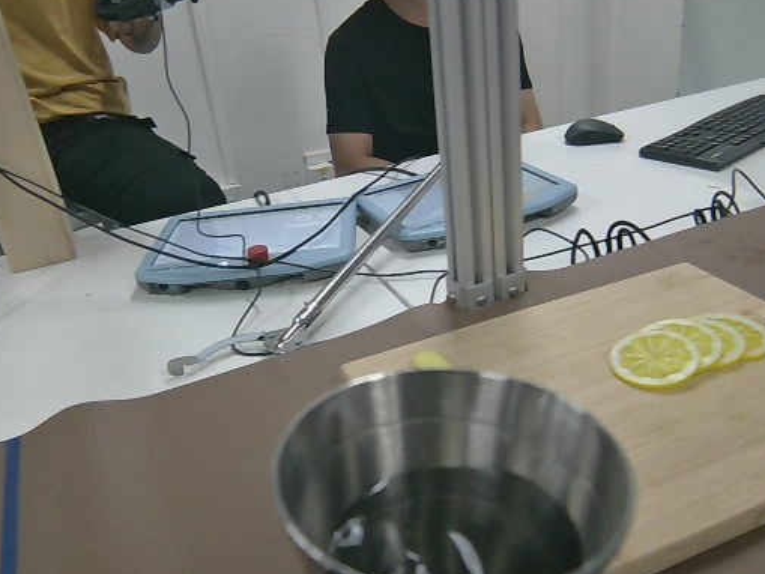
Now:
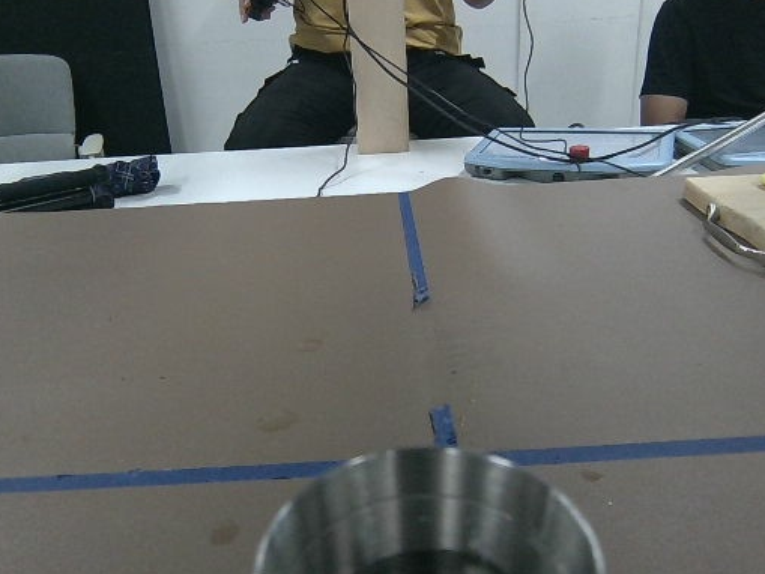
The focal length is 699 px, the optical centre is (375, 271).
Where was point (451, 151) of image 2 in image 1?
[126, 252]
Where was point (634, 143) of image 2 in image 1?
[317, 224]
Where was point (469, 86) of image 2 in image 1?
[142, 154]
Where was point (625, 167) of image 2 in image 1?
[308, 265]
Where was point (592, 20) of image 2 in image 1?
[274, 36]
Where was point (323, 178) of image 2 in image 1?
out of view
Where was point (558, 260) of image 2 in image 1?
[194, 569]
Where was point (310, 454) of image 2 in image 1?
out of view
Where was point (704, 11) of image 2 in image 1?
[368, 44]
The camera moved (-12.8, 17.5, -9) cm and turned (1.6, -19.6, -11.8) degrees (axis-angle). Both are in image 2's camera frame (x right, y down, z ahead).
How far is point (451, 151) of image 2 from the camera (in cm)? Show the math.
Match in image 1: (126, 252)
Lens distortion: small
With the camera's turn undone = (126, 252) rotated by (-1.6, 19.6, 11.8) degrees = (380, 248)
Shift in y = 248 − 151 = 97 px
Pixels from centre = 248 − 271 = -23 px
Depth = (focal length × move down − pixels from centre × move ahead) / shift = (699 × 17.5 − (-23) × (-9)) / 97 = (12232.5 − 207) / 97 = 12025.5 / 97 = 124.0 cm
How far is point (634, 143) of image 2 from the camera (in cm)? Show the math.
Match in image 1: (317, 224)
Lens distortion: small
With the camera's turn undone = (317, 224) rotated by (-1.6, 19.6, 11.8) degrees = (568, 256)
Shift in y = 256 − 143 = 113 px
Pixels from centre = 256 − 271 = -15 px
Depth = (focal length × move down − pixels from centre × move ahead) / shift = (699 × 17.5 − (-15) × (-9)) / 113 = (12232.5 − 135) / 113 = 12097.5 / 113 = 107.1 cm
